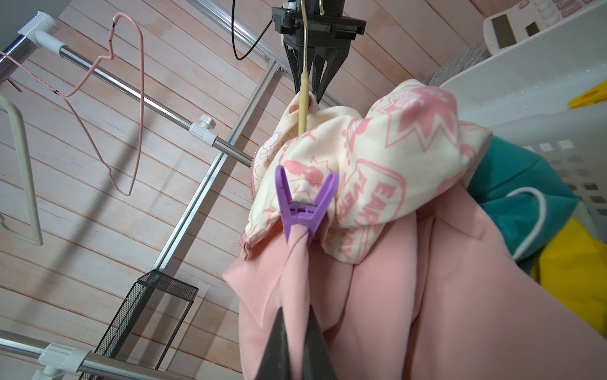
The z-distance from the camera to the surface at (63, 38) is 60.0cm.
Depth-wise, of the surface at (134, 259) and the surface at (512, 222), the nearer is the surface at (512, 222).
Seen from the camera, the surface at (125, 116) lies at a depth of 63.5cm.
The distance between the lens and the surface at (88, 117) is 60.7cm.
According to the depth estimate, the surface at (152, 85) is 66.3cm from the camera.
